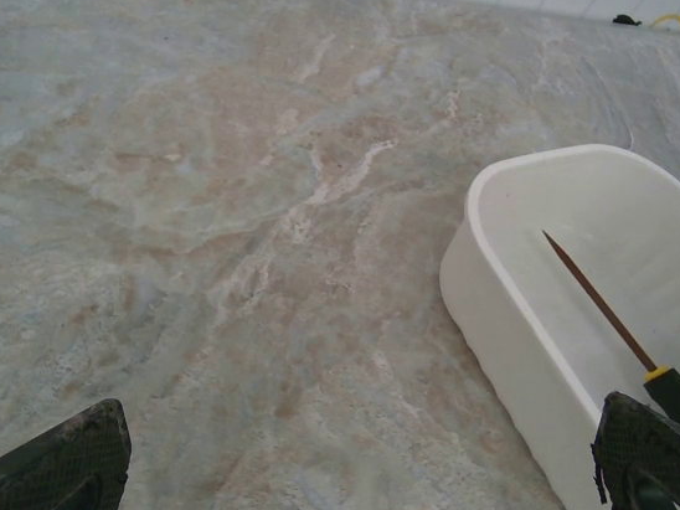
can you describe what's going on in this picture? a white, round-cornered container sits on the right side of a marbled surface, with a thin pointed tool with a black and yellow handle lying in it. dark gripper fingers poke in at the two bottom corners, and most of the surface to the left is empty. a small black item and something yellow are just visible at the top right.
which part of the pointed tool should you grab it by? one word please handle
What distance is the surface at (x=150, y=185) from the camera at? around 27.0 cm
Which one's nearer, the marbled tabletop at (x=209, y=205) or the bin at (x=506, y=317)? the bin
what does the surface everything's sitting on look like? mottled grey and brown stone, with pale veins
